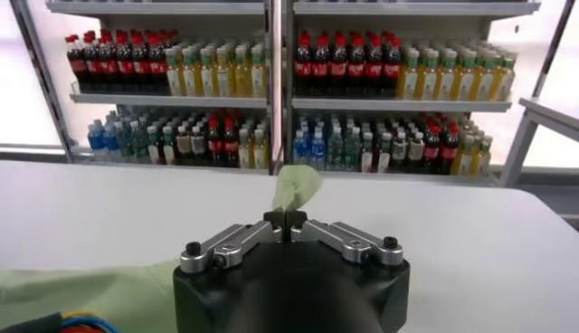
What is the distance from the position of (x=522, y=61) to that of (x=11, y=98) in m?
3.108

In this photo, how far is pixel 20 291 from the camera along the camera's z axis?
29.0cm

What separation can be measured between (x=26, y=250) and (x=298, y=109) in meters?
1.251

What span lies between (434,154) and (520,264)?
1.024 m

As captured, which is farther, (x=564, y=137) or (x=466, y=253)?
(x=564, y=137)

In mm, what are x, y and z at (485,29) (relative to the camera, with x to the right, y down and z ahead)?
(890, -650, 1375)

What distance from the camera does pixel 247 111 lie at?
4.911ft

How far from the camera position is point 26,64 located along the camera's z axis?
1.932 m

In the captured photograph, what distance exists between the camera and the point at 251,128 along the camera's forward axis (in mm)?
1395

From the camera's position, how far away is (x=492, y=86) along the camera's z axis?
3.833 ft

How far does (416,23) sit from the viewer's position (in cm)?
138.4

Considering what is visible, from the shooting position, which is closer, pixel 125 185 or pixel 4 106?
pixel 125 185

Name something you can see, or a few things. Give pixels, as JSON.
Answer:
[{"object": "pinched cloth", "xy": [296, 187]}]

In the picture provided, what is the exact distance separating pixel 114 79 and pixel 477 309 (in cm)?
148.2

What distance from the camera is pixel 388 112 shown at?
1.469m

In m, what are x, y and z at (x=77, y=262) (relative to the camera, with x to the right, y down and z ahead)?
(-0.237, 0.102, 0.327)

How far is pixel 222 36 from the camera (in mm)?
1464
